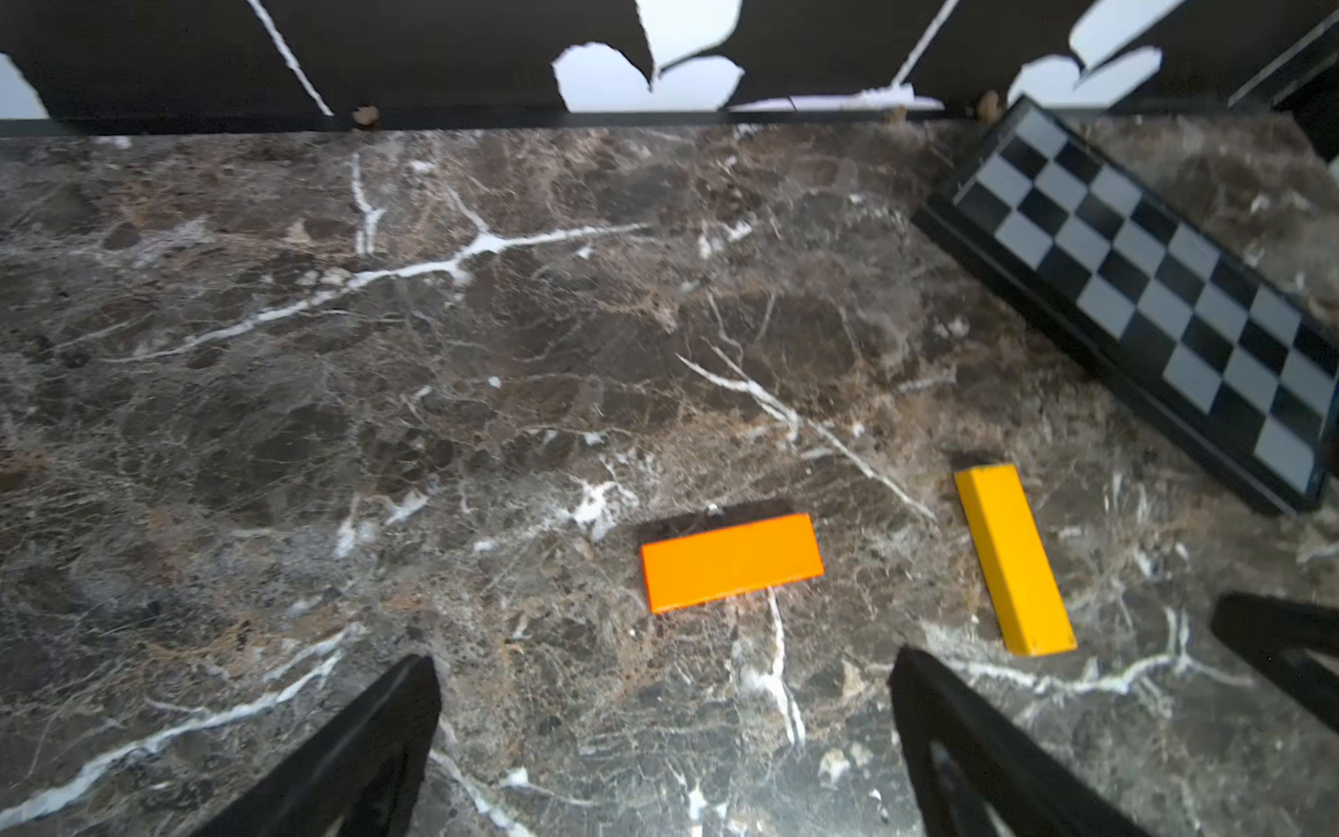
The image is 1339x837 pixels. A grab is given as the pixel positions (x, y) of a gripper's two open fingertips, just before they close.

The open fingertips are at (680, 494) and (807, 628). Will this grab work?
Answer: Yes

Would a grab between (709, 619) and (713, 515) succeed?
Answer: Yes

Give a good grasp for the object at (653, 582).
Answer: [[716, 508], [739, 618]]

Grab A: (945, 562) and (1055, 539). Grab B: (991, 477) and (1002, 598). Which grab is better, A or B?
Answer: A

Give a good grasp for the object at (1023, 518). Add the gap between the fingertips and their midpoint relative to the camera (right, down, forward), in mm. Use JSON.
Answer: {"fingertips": [[947, 528], [1062, 587]], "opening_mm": 70, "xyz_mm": [194, 79, 262]}

